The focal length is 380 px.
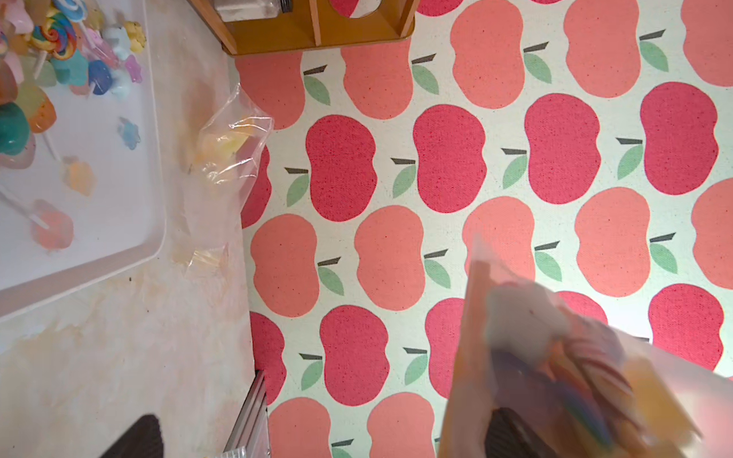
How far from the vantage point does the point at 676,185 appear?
30.44 inches

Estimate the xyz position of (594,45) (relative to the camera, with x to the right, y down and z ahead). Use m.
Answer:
(0.404, -0.313, 0.741)

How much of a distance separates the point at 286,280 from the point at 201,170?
367 millimetres

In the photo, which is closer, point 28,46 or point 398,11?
point 28,46

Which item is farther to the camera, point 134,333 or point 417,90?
point 417,90

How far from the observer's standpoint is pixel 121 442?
7.7 centimetres

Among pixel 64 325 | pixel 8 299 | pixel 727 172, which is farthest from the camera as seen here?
pixel 727 172

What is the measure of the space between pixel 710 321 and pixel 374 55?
772 mm

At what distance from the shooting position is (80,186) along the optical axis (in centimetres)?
22.9

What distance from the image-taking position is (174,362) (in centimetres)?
36.4

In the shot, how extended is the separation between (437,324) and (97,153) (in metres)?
0.649

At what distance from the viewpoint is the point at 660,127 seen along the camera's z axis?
762mm

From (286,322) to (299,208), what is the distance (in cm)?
21.1

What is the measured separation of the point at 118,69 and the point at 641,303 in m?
0.898

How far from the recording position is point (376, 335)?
2.503ft

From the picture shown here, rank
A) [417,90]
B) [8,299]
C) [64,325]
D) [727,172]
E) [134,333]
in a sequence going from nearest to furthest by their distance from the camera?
[8,299]
[64,325]
[134,333]
[417,90]
[727,172]

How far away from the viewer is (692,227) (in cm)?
78.2

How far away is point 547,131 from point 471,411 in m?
0.738

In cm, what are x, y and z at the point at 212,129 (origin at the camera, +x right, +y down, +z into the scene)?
(-17.4, -10.5, 40.8)

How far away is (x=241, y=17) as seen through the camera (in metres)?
0.514

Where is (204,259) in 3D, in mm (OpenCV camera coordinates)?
(-205, 35, 460)

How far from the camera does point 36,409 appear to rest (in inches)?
7.55

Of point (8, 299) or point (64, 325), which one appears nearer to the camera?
point (8, 299)
